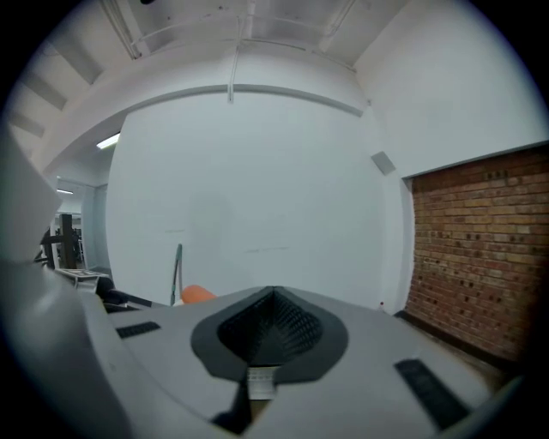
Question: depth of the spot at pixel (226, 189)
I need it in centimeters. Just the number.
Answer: 73.7

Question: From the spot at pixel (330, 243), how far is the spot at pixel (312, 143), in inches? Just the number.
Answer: 29.0

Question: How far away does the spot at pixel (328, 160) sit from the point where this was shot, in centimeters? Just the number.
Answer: 86.7

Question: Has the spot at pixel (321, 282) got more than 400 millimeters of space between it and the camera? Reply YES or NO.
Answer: YES.

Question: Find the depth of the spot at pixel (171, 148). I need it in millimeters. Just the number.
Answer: 667

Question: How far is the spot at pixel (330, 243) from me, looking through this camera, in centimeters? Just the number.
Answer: 85.3

